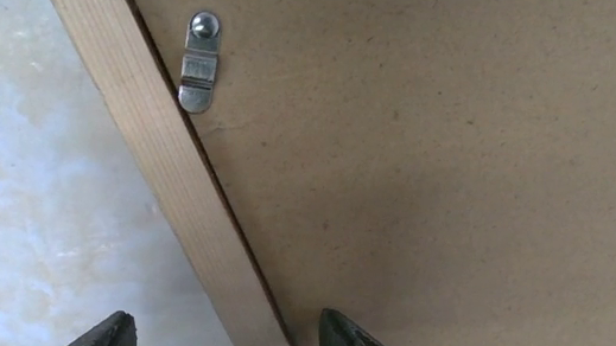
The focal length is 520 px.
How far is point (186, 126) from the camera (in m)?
0.13
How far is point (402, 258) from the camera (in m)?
0.15
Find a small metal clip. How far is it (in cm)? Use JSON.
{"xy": [203, 27], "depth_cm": 12.3}
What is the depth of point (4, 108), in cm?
13.6
